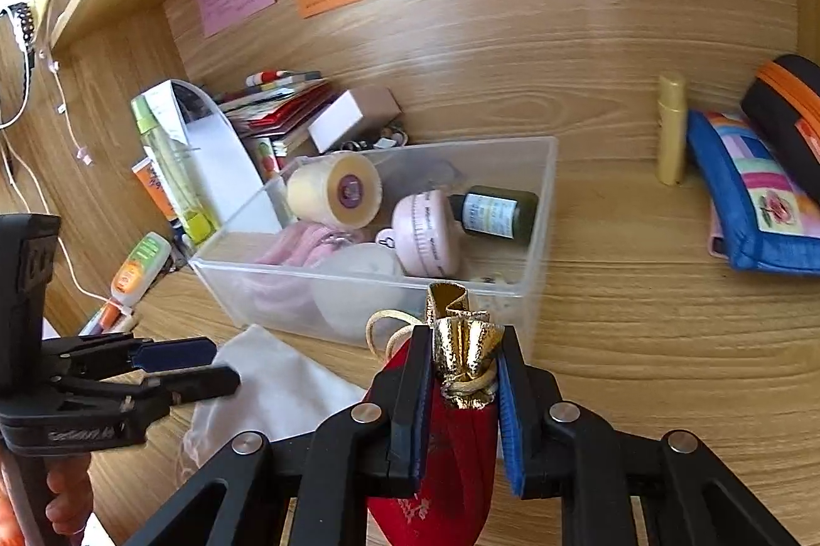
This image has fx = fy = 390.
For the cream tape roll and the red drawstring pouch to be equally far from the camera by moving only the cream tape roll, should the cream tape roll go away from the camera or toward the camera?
toward the camera

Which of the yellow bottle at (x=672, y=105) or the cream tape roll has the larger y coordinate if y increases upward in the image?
the yellow bottle

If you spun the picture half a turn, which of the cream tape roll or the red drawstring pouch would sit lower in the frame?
the cream tape roll

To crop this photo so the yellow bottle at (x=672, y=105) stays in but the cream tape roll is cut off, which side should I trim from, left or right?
left

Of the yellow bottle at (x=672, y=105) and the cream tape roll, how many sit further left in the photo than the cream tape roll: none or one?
none

